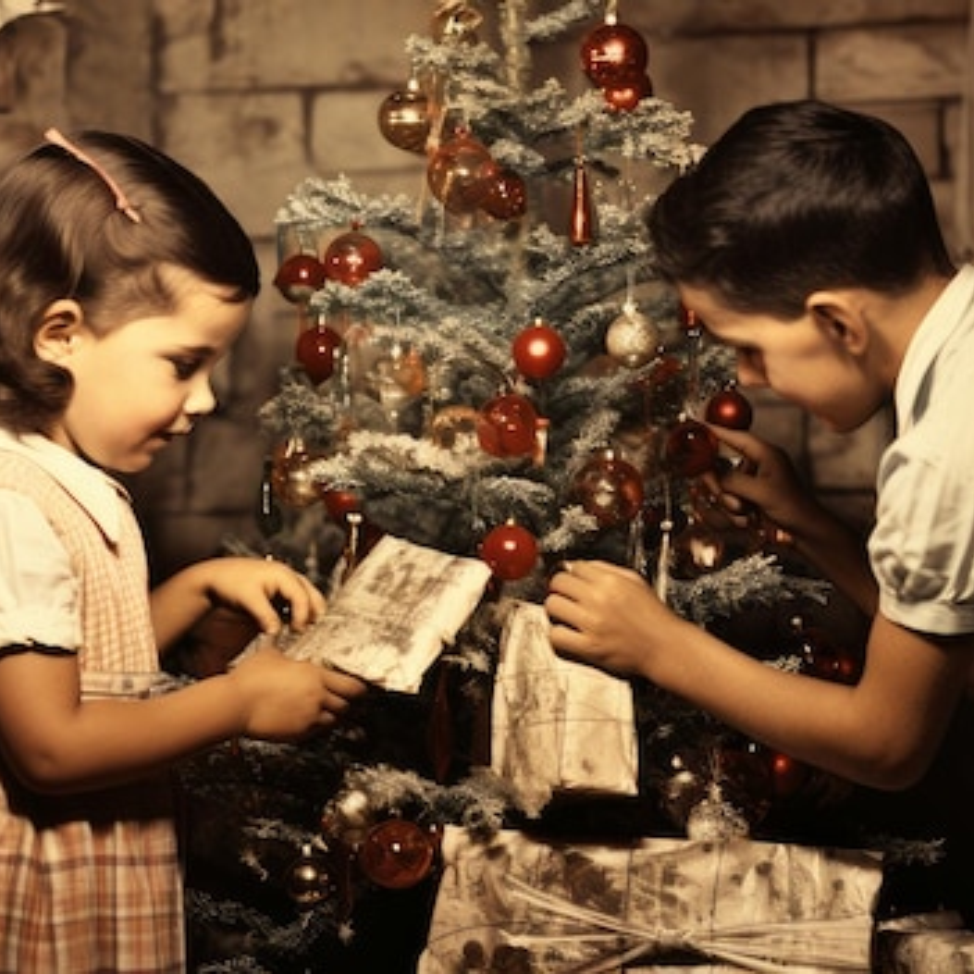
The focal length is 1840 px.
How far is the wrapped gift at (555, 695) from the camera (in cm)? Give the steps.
Endpoints: (531, 603), (531, 815)
True size ≈ 25.8 cm
Size in pixels = 815 - 603 = 212 px
Distance from the camera = focal length × true size / size in pixels = 1840 × 25.8 / 212 = 223.9 cm
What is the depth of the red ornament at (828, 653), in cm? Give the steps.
Endpoints: (790, 621), (860, 674)
True size ≈ 12.0 cm
Size in pixels = √((860 - 790)² + (674 - 621)²) = 88 px
Distance from the camera = focal length × true size / size in pixels = 1840 × 12.0 / 88 = 250.9 cm
